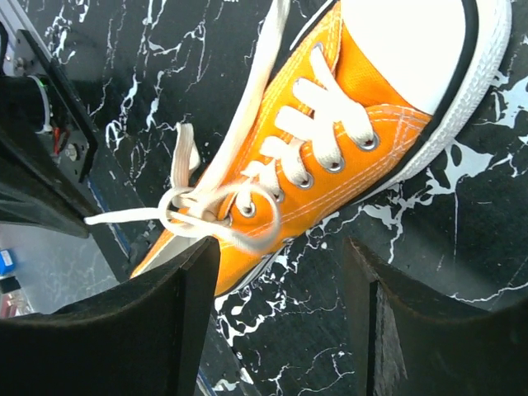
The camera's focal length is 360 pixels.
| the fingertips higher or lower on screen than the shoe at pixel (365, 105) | Lower. |
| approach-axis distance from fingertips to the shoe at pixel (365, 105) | 1.6 in. |
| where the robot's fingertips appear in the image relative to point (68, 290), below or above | Above. |
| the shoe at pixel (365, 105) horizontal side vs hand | Right. |
